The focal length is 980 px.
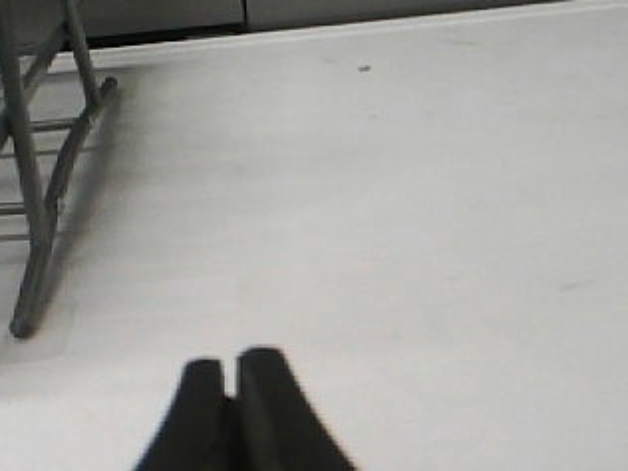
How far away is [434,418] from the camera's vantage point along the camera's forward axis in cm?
38.1

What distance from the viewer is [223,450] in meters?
0.09

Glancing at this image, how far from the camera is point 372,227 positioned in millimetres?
499

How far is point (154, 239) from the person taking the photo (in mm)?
502

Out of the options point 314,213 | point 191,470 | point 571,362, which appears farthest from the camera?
point 314,213

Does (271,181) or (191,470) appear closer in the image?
(191,470)

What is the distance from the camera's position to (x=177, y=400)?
0.325 ft

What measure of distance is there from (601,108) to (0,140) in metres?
0.35

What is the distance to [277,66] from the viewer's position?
2.234ft

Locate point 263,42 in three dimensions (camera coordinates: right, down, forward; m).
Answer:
(-0.037, -0.143, 0.718)

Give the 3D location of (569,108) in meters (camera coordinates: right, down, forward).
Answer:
(0.150, -0.076, 0.593)

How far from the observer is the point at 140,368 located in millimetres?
417

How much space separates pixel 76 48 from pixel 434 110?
227mm

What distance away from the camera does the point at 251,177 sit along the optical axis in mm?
550

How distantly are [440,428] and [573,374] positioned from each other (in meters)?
0.06

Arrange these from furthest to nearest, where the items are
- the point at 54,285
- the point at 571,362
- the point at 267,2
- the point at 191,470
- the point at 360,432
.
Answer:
1. the point at 267,2
2. the point at 54,285
3. the point at 571,362
4. the point at 360,432
5. the point at 191,470

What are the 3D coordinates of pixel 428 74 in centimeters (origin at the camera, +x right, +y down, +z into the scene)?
(7.5, -10.6, 64.8)

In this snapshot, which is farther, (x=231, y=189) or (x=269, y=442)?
(x=231, y=189)

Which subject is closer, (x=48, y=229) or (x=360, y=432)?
(x=360, y=432)

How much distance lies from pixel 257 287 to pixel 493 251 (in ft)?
0.37

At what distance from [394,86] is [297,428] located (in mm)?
558

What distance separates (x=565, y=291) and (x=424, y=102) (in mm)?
207

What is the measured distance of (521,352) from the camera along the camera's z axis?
410mm
